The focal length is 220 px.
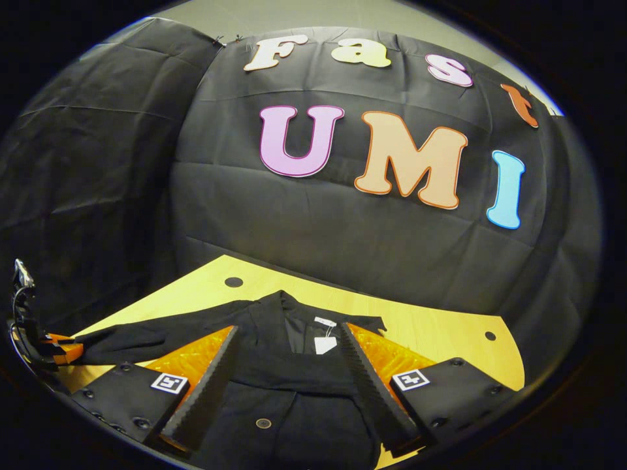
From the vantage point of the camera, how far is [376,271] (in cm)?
69.4

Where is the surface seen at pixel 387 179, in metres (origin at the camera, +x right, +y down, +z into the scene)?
(0.234, -0.198, 0.628)

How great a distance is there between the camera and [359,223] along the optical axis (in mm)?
682

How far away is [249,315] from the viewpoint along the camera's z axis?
0.432 metres

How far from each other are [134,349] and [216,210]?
0.690 metres

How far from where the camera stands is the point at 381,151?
61.1cm

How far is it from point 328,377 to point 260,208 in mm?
648

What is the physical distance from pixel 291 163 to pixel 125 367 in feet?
2.423

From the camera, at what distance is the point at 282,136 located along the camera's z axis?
27.02 inches

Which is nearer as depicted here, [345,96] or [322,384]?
[322,384]

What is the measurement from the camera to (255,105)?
2.227 feet

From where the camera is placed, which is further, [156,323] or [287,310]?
[287,310]

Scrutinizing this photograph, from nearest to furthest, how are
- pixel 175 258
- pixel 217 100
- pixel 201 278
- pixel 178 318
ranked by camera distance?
pixel 178 318 < pixel 201 278 < pixel 217 100 < pixel 175 258

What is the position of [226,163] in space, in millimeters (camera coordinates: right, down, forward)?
(-330, -330, 758)

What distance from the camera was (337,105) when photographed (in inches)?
24.14

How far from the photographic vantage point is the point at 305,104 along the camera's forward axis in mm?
639

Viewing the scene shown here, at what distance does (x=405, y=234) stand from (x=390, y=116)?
0.438m
